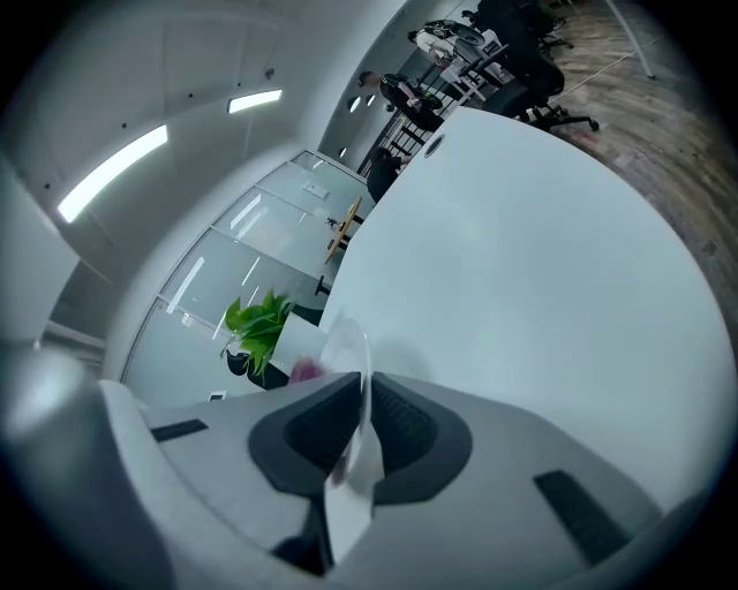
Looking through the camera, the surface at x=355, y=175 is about 3.75 m away.
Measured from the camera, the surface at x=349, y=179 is 3.66 m away.
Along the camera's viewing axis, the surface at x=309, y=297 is 2.28 m out.
